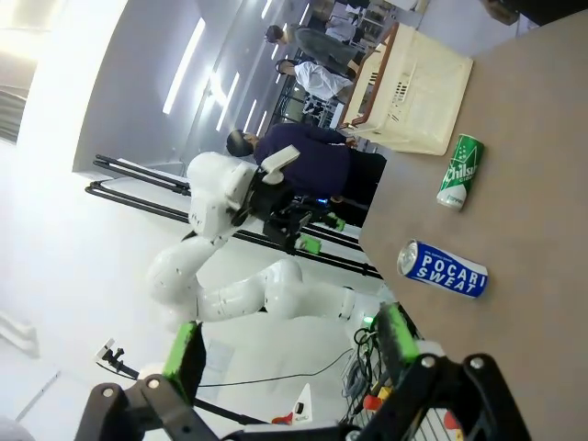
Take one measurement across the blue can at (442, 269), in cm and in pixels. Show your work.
Actual size ≈ 4.7 cm
Endpoints: (437, 286), (448, 252)
Apparent size = sqrt((448 - 437)^2 + (286 - 252)^2) = 36 px
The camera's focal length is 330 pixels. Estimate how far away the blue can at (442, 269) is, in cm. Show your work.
Distance from the camera = focal length * actual size / apparent size = 330 * 4.7 / 36 = 43.1 cm
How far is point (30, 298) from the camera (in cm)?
193.4
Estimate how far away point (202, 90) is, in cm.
358.0
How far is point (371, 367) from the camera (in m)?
0.90
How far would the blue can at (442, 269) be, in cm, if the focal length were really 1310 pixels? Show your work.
Distance from the camera = focal length * actual size / apparent size = 1310 * 4.7 / 36 = 171.0 cm
